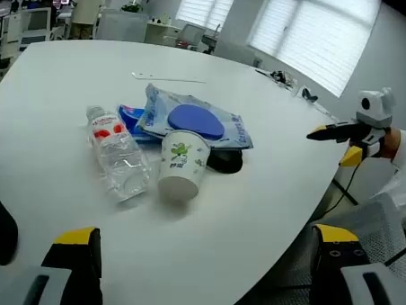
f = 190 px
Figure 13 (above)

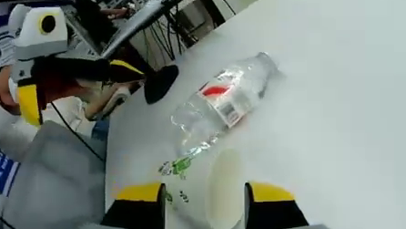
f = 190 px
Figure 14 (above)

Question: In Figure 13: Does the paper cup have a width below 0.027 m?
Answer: no

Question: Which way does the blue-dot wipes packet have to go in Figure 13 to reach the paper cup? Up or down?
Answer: down

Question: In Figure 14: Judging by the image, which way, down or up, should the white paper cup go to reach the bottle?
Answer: up

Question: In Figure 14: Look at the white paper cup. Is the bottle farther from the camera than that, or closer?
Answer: farther

